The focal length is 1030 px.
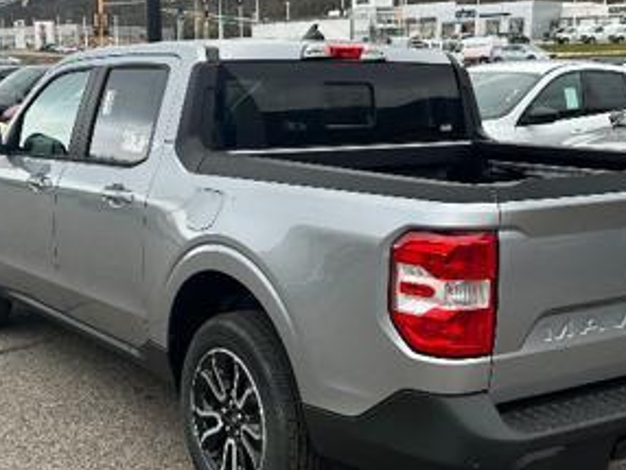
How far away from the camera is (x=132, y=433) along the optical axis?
194 inches

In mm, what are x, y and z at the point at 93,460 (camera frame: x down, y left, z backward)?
(1017, 993, -4588)

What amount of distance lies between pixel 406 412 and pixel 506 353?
13.8 inches

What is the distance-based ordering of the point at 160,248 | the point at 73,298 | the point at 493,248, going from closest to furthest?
the point at 493,248
the point at 160,248
the point at 73,298

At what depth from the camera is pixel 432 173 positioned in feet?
16.2

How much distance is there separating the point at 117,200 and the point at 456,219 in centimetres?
209

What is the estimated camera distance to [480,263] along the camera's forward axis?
9.81ft

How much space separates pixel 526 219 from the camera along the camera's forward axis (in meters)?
3.05

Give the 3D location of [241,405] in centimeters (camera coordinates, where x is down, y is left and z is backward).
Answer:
(65, 27, -387)

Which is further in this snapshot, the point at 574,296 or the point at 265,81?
the point at 265,81

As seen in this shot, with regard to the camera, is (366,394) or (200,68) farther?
(200,68)

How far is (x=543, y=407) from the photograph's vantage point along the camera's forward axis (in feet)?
10.5

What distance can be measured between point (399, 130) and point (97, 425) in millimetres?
2055

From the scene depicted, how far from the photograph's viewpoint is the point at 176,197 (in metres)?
4.23

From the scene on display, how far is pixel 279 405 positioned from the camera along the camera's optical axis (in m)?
3.60

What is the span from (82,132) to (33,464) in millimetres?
1649

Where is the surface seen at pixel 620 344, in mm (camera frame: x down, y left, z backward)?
(356, -996, -3351)

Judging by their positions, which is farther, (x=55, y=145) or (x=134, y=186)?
(x=55, y=145)

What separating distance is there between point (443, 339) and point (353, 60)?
6.46 feet

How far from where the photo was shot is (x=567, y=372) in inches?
128

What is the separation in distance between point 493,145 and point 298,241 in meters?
1.82

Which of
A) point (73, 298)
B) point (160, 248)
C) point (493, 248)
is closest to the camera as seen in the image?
point (493, 248)

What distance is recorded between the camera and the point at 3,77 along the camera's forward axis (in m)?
21.1
